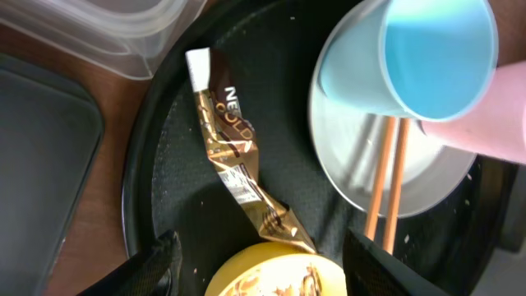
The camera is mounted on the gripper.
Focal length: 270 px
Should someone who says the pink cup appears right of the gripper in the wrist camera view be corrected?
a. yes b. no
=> b.
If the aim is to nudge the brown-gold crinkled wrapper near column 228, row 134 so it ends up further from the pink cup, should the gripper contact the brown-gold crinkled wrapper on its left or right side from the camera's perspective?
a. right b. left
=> a.
